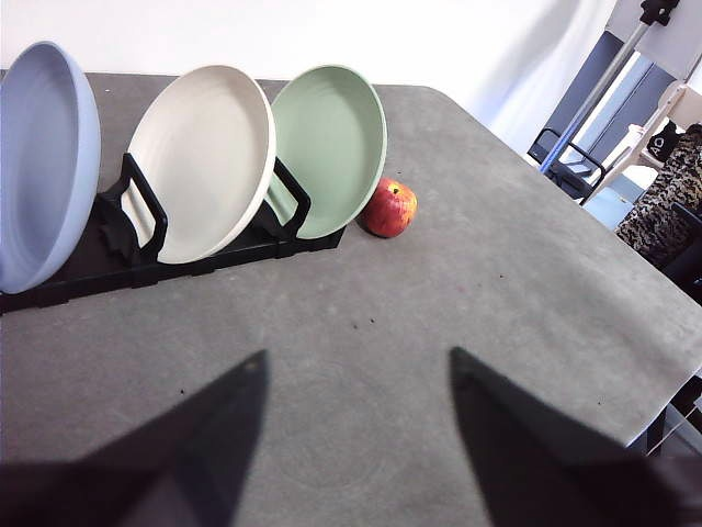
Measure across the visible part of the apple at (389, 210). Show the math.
True size ≈ 7.4 cm
Edges: (376, 234), (404, 185)
Size in pixels = √((404 - 376)² + (234 - 185)²) = 56 px
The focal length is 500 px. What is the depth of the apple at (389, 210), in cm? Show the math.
Distance from the camera = focal length · true size / size in pixels = 500 · 7.4 / 56 = 66.1 cm
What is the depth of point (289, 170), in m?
0.62
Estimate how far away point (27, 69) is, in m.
0.42
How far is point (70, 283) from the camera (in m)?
0.43
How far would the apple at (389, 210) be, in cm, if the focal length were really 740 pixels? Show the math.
Distance from the camera = focal length · true size / size in pixels = 740 · 7.4 / 56 = 97.8 cm
